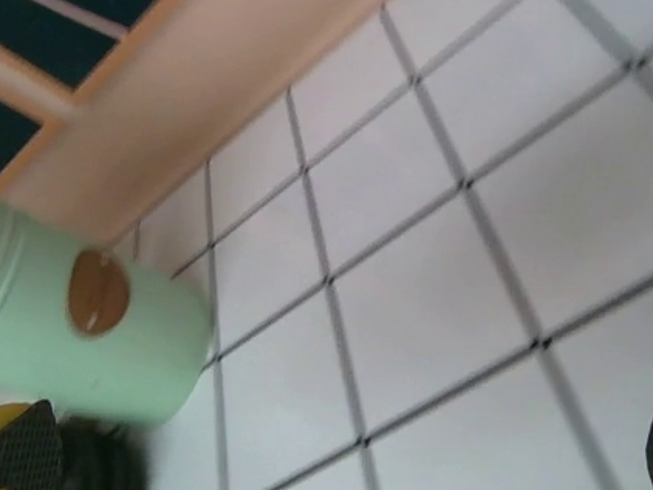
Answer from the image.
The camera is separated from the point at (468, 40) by 37.2 cm.
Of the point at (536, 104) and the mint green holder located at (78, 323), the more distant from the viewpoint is the mint green holder located at (78, 323).
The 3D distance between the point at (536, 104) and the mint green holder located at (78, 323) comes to 29.2 cm.
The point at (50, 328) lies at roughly 36.4 cm from the camera.
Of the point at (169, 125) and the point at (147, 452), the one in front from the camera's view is the point at (147, 452).
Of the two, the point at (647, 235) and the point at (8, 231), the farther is the point at (8, 231).
